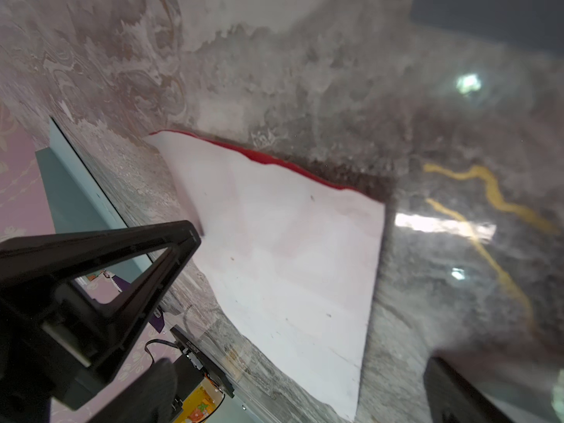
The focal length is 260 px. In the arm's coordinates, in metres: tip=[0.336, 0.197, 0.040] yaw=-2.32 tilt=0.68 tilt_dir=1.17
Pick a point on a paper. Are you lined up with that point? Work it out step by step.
Paper: at (287, 253)
Spot straight below the gripper: (342, 311)
Gap right in the picture ~ -0.030 m
Gap up in the picture ~ 0.016 m
Picture right, in the arm's axes = (cos(yaw), sin(yaw)) = (cos(-2.32), sin(-2.32)) = (-0.681, -0.732)
Picture up, in the arm's axes = (-sin(yaw), cos(yaw)) = (0.732, -0.681)
Move = gap right * picture right + gap up * picture up = -0.030 * (-0.681, -0.732) + 0.016 * (0.732, -0.681) = (0.032, 0.011) m
Target = tip + move = (0.336, 0.197) + (0.032, 0.011) = (0.368, 0.208) m
Length of the move = sqrt(0.032**2 + 0.011**2) = 0.034 m
Lined up (within 0.02 m)? 0.034 >= 0.02, so no
